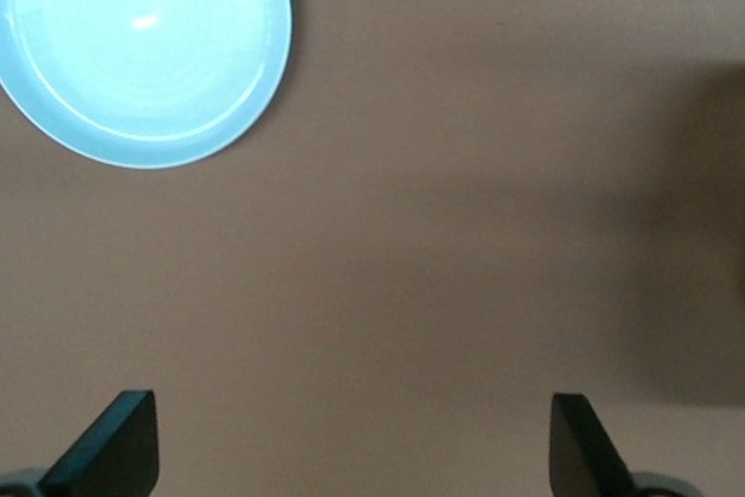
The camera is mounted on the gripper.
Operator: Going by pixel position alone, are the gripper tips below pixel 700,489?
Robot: No.
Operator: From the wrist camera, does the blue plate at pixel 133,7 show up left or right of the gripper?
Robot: Left.
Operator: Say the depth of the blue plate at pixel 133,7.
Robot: About 40.5 cm.
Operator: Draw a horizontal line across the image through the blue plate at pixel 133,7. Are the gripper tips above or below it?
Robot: Below.
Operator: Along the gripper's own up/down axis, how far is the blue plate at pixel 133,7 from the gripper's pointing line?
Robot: Up 14.4 cm.
